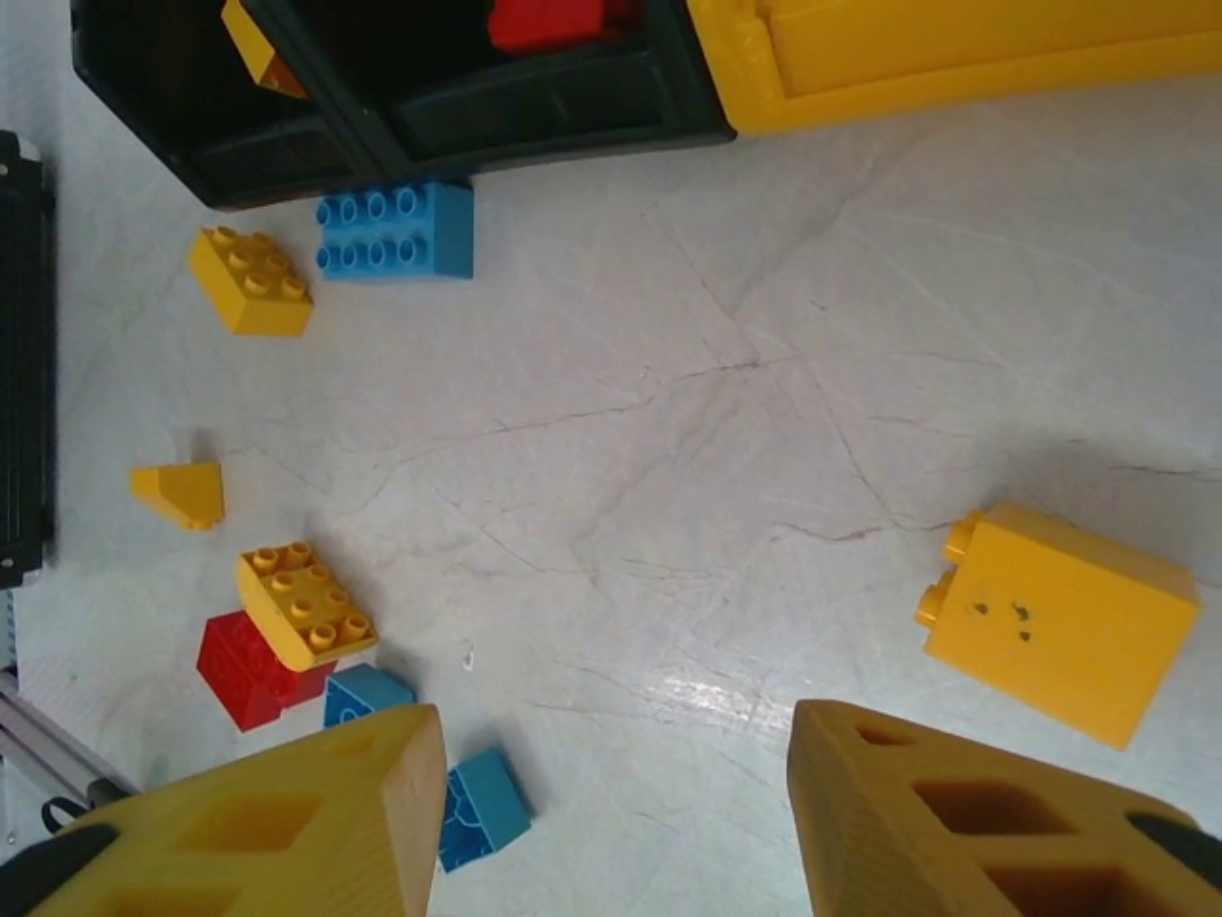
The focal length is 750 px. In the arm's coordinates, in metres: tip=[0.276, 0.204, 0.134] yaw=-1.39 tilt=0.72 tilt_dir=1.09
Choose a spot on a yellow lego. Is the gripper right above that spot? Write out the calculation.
Yellow lego: pixel (1066, 619)
Going straight down, the gripper lands at: (883, 577)
Offset right in the image ≈ 0.042 m
Offset up in the image ≈ 0.002 m
Image right, in the arm's axes = (cos(yaw), sin(yaw)) = (cos(-1.39), sin(-1.39)) = (0.180, -0.984)
Image up, in the arm's axes = (-sin(yaw), cos(yaw)) = (0.984, 0.180)
Move = offset right × image right + offset up × image up = 0.042 × (0.180, -0.984) + 0.002 × (0.984, 0.180) = (0.010, -0.041) m
Goal = tip + move = (0.276, 0.204) + (0.010, -0.041) = (0.286, 0.163) m
Length of the move = √(0.010² + (-0.041)²) = 0.042 m
Lined up (within 0.02 m)? 0.042 ≥ 0.02, so no
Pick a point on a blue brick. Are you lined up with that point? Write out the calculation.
Blue brick: pixel (358, 692)
Going straight down, the gripper lands at: (883, 577)
Offset right in the image ≈ -0.196 m
Offset up in the image ≈ -0.063 m
Image right, in the arm's axes = (cos(yaw), sin(yaw)) = (cos(-1.39), sin(-1.39)) = (0.180, -0.984)
Image up, in the arm's axes = (-sin(yaw), cos(yaw)) = (0.984, 0.180)
Move = offset right × image right + offset up × image up = -0.196 × (0.180, -0.984) + (-0.063) × (0.984, 0.180) = (-0.097, 0.182) m
Goal = tip + move = (0.276, 0.204) + (-0.097, 0.182) = (0.179, 0.386) m
Length of the move = √((-0.097)² + 0.182²) = 0.206 m
Lined up (within 0.02 m)? 0.206 ≥ 0.02, so no
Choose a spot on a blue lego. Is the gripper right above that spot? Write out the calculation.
Blue lego: pixel (413, 230)
Going straight down, the gripper lands at: (883, 577)
Offset right in the image ≈ -0.152 m
Offset up in the image ≈ 0.109 m
Image right, in the arm's axes = (cos(yaw), sin(yaw)) = (cos(-1.39), sin(-1.39)) = (0.180, -0.984)
Image up, in the arm's axes = (-sin(yaw), cos(yaw)) = (0.984, 0.180)
Move = offset right × image right + offset up × image up = -0.152 × (0.180, -0.984) + 0.109 × (0.984, 0.180) = (0.080, 0.169) m
Goal = tip + move = (0.276, 0.204) + (0.080, 0.169) = (0.356, 0.373) m
Length of the move = √(0.080² + 0.169²) = 0.187 m
Lined up (within 0.02 m)? 0.187 ≥ 0.02, so no
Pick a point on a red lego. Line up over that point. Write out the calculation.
Red lego: pixel (239, 667)
Going straight down, the gripper lands at: (883, 577)
Offset right in the image ≈ -0.286 m
Offset up in the image ≈ -0.070 m
Image right, in the arm's axes = (cos(yaw), sin(yaw)) = (cos(-1.39), sin(-1.39)) = (0.180, -0.984)
Image up, in the arm's axes = (-sin(yaw), cos(yaw)) = (0.984, 0.180)
Move = offset right × image right + offset up × image up = -0.286 × (0.180, -0.984) + (-0.070) × (0.984, 0.180) = (-0.120, 0.269) m
Goal = tip + move = (0.276, 0.204) + (-0.120, 0.269) = (0.156, 0.473) m
Length of the move = √((-0.120)² + 0.269²) = 0.295 m
Lined up already (within 0.02 m)? 0.295 ≥ 0.02, so no
